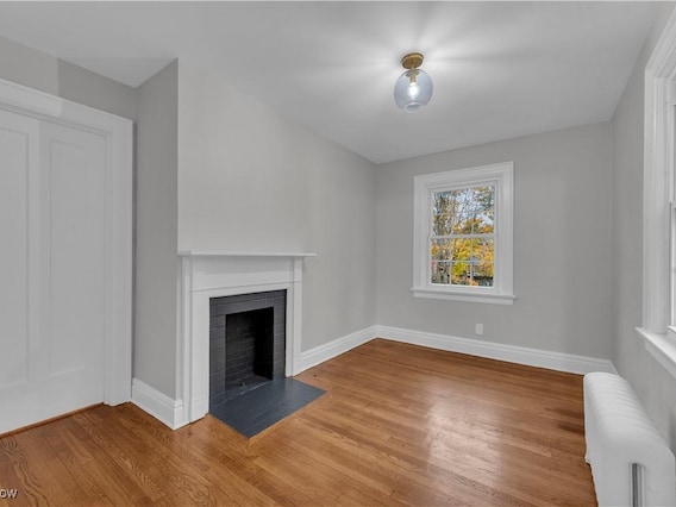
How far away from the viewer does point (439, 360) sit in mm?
3608

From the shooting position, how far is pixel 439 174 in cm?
405

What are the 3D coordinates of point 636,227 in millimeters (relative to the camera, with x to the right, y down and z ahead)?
(1944, -168, 2166)

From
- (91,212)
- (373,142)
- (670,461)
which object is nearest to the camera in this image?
(670,461)

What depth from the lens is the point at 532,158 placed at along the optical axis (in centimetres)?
351

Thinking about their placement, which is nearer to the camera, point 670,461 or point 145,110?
point 670,461

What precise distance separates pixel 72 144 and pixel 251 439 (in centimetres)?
236

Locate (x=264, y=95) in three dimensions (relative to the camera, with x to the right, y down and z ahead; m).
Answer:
(-0.61, -1.32, 2.71)

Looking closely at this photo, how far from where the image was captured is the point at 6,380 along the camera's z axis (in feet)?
6.62

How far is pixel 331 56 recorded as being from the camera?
217 centimetres

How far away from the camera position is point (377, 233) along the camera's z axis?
15.0 ft

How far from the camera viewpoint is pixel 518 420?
7.62ft

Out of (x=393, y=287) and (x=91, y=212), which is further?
(x=393, y=287)

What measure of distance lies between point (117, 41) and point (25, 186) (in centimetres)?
110

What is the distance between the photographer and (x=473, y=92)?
8.62 feet

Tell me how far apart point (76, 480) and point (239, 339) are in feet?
4.59

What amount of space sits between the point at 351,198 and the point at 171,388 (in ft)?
9.14

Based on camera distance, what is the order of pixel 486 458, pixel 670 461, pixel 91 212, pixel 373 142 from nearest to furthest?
pixel 670 461
pixel 486 458
pixel 91 212
pixel 373 142

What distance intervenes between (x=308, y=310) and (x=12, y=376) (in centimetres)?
223

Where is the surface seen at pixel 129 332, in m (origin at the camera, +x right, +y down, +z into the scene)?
(-1.62, 0.61, 2.50)

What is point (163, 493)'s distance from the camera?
1.58 metres

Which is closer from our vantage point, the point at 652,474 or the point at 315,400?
the point at 652,474

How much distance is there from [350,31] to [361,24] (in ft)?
0.27
